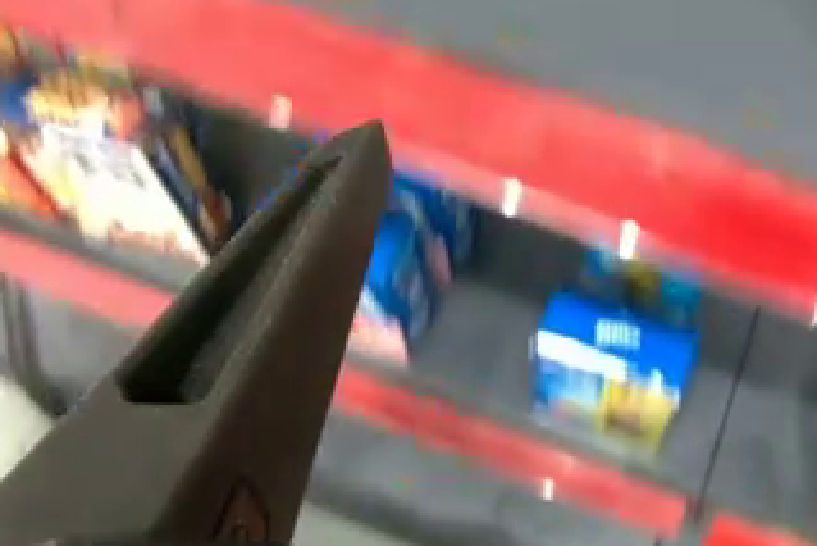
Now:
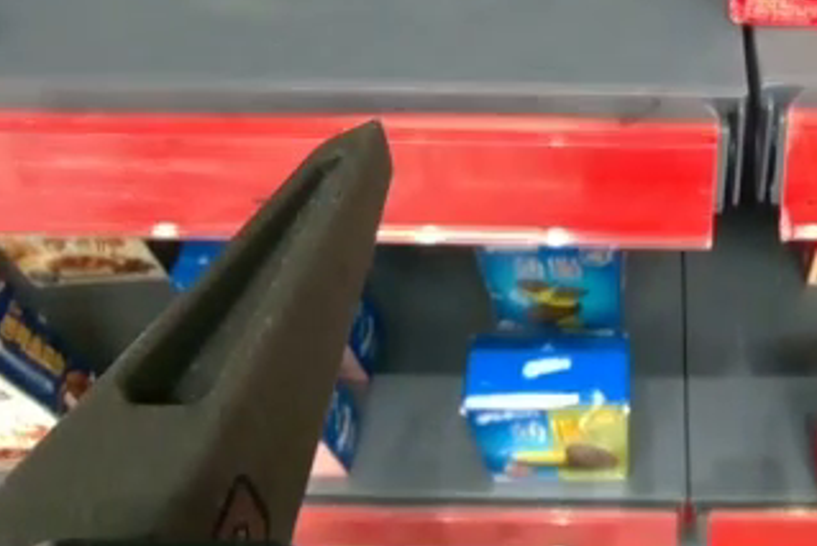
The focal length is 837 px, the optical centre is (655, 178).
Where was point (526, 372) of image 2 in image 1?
[598, 328]
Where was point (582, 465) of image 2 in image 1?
[619, 425]
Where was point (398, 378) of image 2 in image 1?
[481, 287]
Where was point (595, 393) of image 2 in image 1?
[654, 371]
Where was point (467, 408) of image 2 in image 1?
[534, 345]
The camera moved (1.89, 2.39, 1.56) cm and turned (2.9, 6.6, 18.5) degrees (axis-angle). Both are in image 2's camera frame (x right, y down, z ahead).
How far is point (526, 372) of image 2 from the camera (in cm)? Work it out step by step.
Same point in image 1: (598, 328)
Lens distortion: small
Corrected for the turn = (598, 328) rotated by (-2.9, -6.6, -18.5) degrees = (559, 400)
Shift in x = 559 - 526 = 33 px
Pixels from centre = 559 - 655 = -96 px
Depth = (focal length * move right - pixels from centre * move ahead) / shift = (837 * 1.89 - (-96) * 1.56) / 33 = (1581.93 - (-149.76)) / 33 = 1731.69 / 33 = 52.5 cm
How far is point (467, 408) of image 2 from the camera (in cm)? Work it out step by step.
Same point in image 1: (534, 345)
Lens distortion: small
Corrected for the turn = (534, 345) rotated by (-2.9, -6.6, -18.5) degrees = (502, 439)
Shift in x = 502 - 467 = 35 px
Pixels from centre = 502 - 655 = -153 px
Depth = (focal length * move right - pixels from centre * move ahead) / shift = (837 * 1.89 - (-153) * 1.56) / 35 = (1581.93 - (-238.68)) / 35 = 1820.61 / 35 = 52.0 cm
